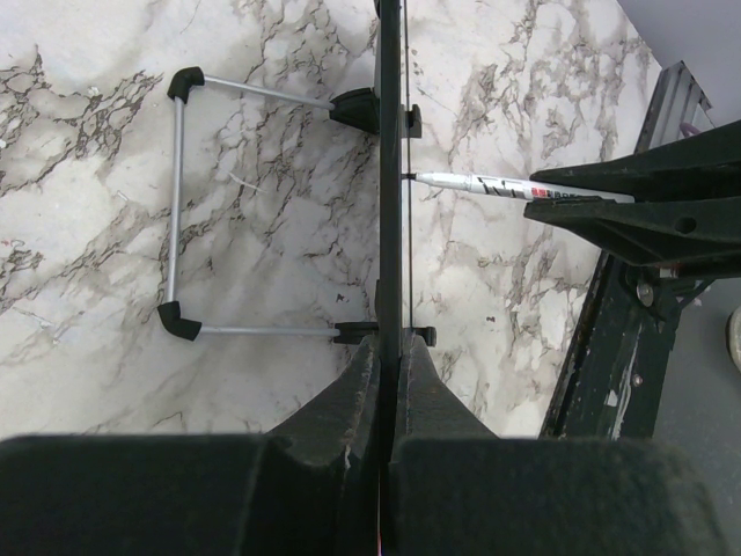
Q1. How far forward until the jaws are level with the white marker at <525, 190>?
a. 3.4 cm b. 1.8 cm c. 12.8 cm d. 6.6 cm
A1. c.

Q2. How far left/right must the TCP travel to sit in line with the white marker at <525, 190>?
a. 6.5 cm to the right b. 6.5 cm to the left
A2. a.

